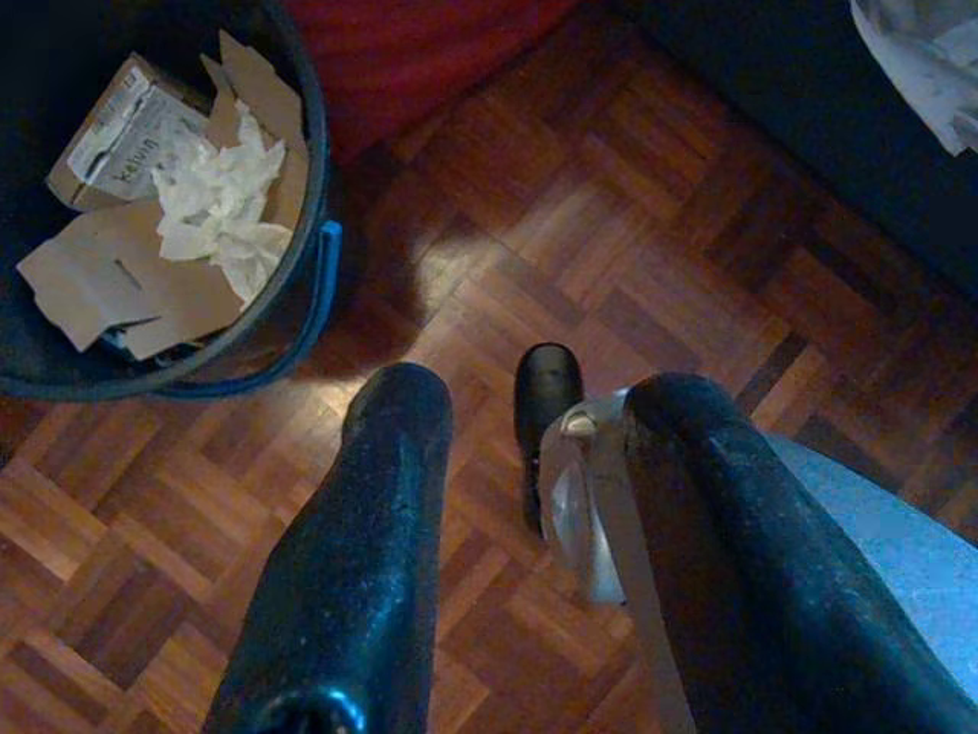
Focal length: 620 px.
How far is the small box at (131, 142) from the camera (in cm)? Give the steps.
Real size ~ 13.1 cm
Edges: (86, 209), (175, 79)
Size in the image = sqrt((175 - 86)**2 + (209 - 79)**2) = 158 px
Depth = focal length * real size / size in the image = 620 * 13.1 / 158 = 51.4 cm
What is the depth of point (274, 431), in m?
0.649
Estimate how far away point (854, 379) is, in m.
0.636
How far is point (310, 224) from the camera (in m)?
0.360
